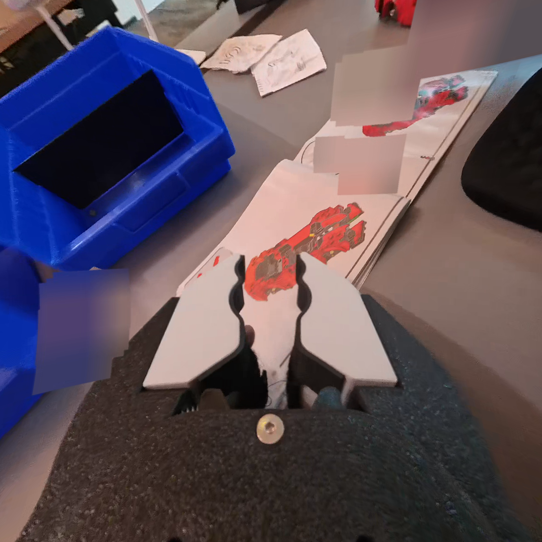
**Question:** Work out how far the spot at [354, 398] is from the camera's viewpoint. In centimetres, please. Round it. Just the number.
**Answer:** 6

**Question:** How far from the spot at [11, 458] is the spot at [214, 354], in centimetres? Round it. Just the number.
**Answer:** 27

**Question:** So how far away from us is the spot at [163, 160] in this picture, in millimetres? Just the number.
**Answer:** 320

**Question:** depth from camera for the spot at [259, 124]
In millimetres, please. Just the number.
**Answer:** 297

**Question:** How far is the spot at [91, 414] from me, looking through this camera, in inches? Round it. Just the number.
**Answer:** 2

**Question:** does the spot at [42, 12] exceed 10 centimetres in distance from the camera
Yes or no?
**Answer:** Yes.

